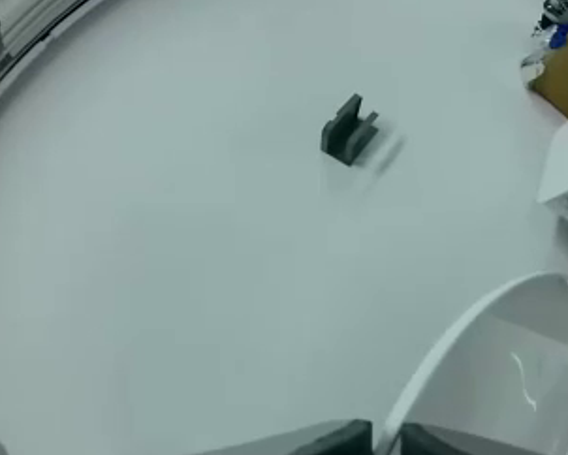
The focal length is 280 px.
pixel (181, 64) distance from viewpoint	100 cm.
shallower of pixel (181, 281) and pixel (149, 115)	Pixel (181, 281).
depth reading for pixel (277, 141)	85 cm.
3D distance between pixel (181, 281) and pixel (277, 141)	46 cm.
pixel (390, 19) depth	105 cm.
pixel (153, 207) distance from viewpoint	82 cm.
